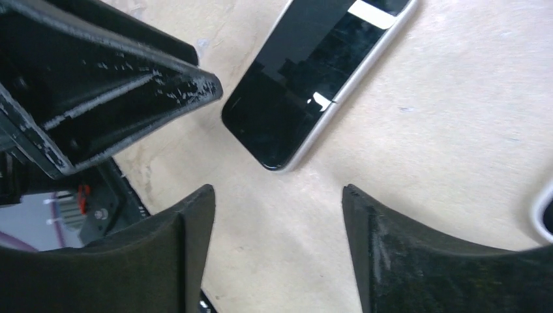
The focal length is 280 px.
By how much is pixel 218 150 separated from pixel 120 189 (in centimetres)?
16.0

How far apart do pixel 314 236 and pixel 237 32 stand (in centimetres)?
17.6

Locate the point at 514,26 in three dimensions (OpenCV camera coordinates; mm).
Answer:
(119, -69, 144)

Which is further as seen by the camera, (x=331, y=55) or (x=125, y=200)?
(x=125, y=200)

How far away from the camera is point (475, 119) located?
154mm

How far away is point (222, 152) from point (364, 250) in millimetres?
168

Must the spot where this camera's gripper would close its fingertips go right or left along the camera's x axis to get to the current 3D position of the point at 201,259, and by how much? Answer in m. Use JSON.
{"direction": "left", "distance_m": 0.034}

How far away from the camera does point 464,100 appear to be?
0.156 meters

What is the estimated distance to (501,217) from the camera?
0.491 feet

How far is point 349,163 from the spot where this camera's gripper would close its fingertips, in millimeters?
65

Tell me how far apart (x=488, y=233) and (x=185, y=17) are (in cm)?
29.3

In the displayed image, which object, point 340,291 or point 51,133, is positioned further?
point 340,291

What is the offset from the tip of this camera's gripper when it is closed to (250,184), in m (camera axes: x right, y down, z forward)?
(-0.024, 0.004, 0.086)

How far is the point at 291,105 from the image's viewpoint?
195 mm

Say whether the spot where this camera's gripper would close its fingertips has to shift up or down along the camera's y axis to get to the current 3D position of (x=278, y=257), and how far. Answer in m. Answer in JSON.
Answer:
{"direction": "down", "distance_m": 0.061}

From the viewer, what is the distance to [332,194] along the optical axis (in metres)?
0.199

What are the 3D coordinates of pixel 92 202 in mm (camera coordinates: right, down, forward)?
(-236, 51, 350)

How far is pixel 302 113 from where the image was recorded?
0.191 meters

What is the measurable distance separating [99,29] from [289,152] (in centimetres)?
12.4

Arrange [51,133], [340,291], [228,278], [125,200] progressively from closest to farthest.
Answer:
[51,133], [340,291], [228,278], [125,200]

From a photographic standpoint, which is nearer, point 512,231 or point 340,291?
point 512,231

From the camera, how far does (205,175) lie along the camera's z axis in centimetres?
26.2

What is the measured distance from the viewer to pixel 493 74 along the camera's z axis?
5.87 inches

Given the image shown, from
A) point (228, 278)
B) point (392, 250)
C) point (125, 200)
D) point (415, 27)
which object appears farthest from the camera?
point (125, 200)

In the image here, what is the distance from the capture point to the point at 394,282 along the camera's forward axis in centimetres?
8.3

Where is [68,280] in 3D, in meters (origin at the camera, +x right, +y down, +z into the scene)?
(-0.039, 0.021, 0.051)

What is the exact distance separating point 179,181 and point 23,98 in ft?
0.588
